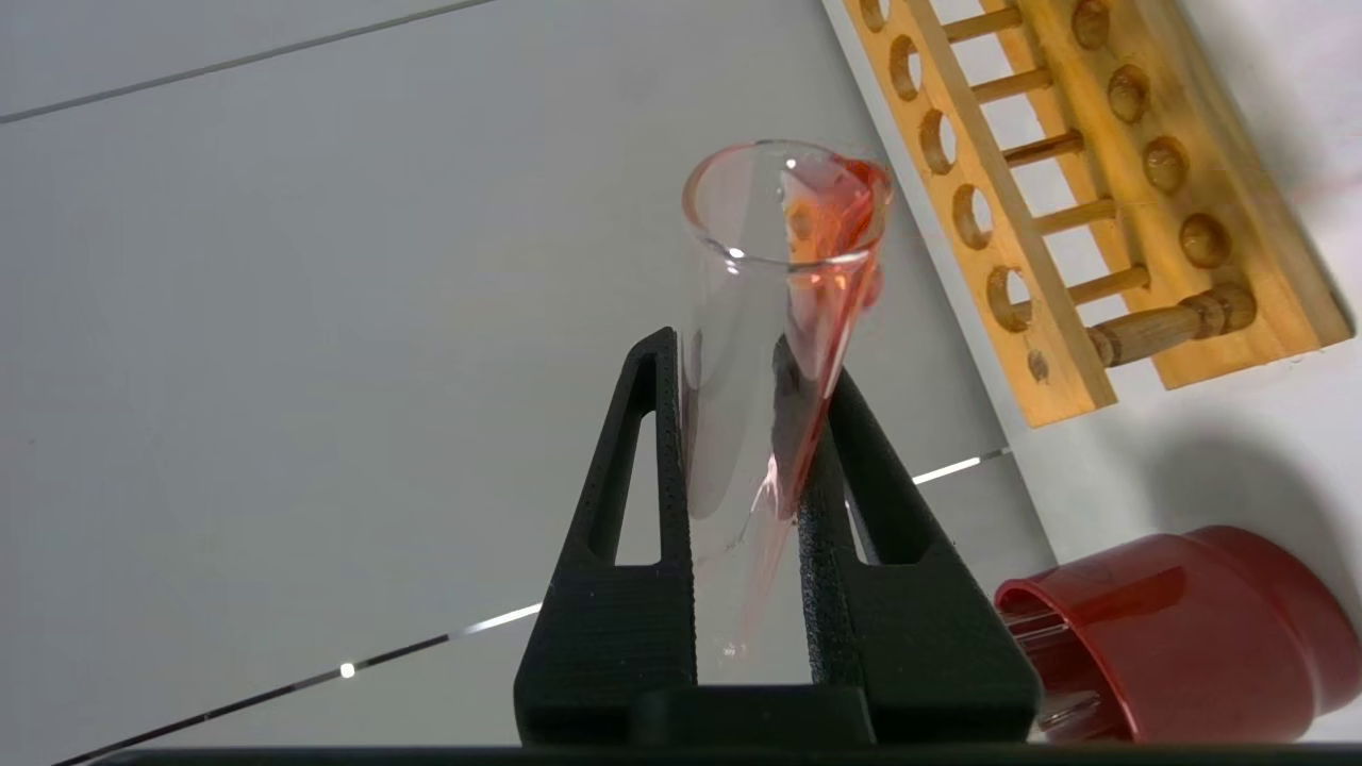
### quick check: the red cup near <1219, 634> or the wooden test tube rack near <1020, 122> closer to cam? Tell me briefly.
The red cup, it seems.

